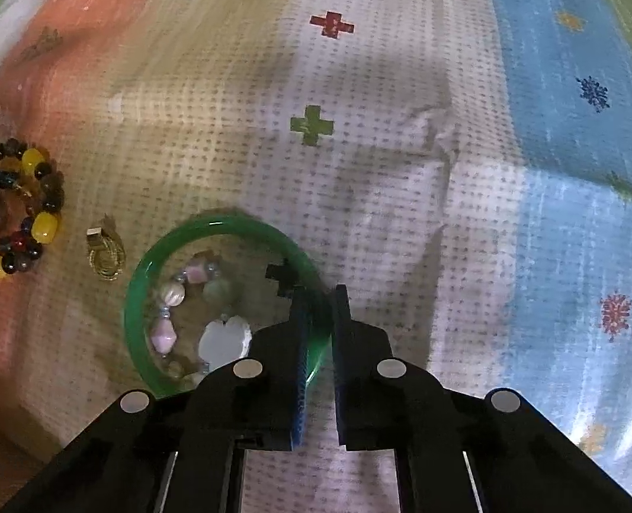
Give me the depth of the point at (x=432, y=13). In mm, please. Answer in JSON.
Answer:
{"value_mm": 145}
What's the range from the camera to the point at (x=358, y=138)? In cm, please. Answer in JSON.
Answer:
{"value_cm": 13.2}
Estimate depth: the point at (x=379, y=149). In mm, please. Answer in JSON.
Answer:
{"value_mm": 131}
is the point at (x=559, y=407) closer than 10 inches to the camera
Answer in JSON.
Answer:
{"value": true}
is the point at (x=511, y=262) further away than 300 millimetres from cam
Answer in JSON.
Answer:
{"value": false}
